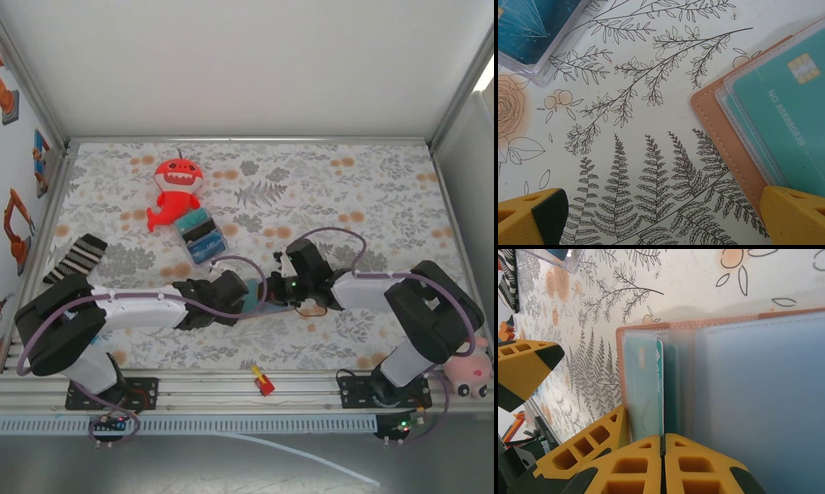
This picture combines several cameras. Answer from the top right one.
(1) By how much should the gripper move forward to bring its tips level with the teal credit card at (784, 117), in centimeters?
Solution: 1.3 centimeters
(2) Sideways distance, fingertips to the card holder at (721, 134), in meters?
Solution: Right by 0.029 meters
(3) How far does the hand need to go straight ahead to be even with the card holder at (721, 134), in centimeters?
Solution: 2.0 centimeters
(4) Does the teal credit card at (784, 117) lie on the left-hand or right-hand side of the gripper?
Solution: Right
